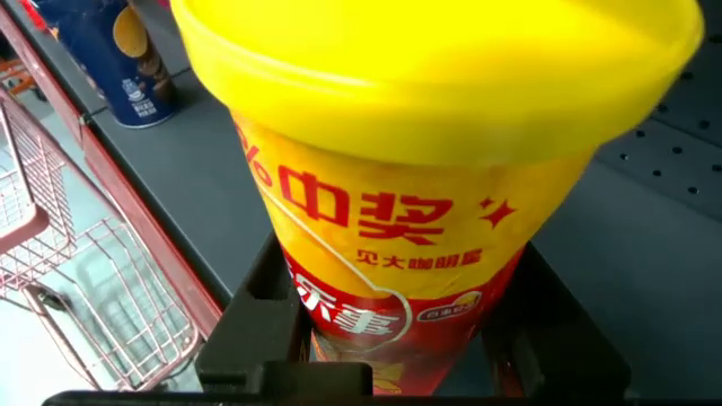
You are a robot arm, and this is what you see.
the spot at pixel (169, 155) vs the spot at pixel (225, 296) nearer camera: the spot at pixel (225, 296)
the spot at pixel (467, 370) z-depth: 8.4 inches
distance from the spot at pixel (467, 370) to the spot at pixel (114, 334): 49.9 inches
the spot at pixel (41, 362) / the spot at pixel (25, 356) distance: 2.5 inches
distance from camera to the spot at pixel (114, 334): 44.6 inches
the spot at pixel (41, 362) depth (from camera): 43.1 inches
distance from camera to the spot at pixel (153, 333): 44.5 inches
